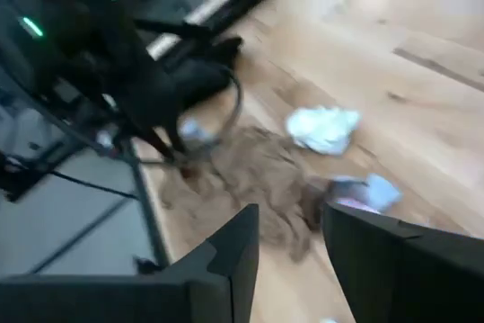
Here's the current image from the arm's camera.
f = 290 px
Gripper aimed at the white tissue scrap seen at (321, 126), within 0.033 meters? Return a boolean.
False
